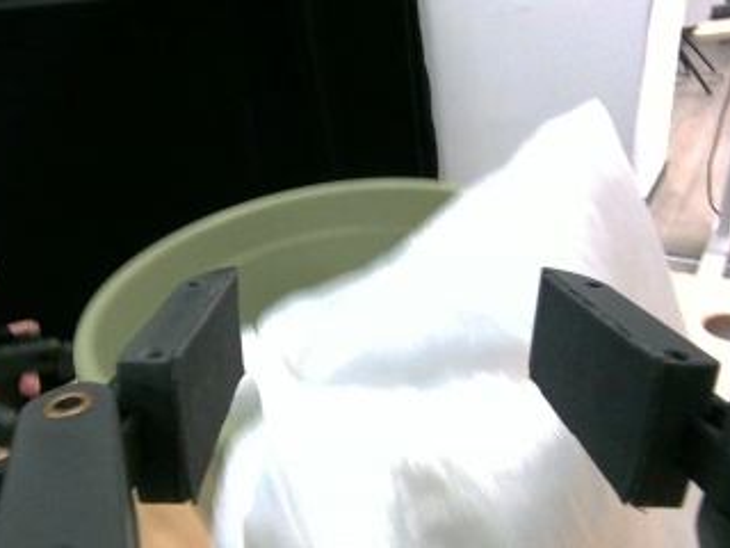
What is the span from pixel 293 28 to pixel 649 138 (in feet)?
4.340

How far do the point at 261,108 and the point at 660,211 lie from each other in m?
1.593

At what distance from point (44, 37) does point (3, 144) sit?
239 mm

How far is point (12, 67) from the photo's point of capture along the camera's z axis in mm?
963

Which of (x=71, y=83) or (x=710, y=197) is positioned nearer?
(x=71, y=83)

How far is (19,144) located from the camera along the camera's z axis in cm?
101.0

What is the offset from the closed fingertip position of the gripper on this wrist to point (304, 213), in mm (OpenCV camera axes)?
(-44, -46, 212)

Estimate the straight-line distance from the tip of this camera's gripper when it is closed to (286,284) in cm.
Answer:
23.1

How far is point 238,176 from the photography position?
1.494m

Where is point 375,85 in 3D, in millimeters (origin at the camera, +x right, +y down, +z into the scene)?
(30, -580, 1530)

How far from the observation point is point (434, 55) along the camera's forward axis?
74.41 inches

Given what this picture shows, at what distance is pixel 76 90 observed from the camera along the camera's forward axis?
1.071m

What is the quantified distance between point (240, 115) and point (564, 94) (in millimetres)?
1076

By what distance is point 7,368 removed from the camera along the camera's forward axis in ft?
1.050

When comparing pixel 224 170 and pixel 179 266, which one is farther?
pixel 224 170

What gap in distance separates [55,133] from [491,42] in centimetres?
141.2

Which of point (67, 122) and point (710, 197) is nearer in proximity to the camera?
point (67, 122)

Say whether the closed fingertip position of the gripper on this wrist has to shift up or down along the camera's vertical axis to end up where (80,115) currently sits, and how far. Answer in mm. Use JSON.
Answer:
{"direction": "up", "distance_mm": 367}

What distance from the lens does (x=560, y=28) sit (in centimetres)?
161.3

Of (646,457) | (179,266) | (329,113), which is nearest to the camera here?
(646,457)

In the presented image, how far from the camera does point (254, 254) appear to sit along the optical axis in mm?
323

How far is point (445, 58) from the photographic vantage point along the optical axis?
1.867m

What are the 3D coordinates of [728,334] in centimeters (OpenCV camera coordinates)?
(31.6, 5.3, 44.4)

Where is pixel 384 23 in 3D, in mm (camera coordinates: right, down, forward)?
(55, -725, 1438)

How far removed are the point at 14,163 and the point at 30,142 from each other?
55mm

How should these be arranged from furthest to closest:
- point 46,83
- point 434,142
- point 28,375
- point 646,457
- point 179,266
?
point 434,142, point 46,83, point 28,375, point 179,266, point 646,457

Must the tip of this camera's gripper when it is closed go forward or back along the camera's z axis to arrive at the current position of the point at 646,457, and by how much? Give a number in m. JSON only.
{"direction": "back", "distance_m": 0.033}
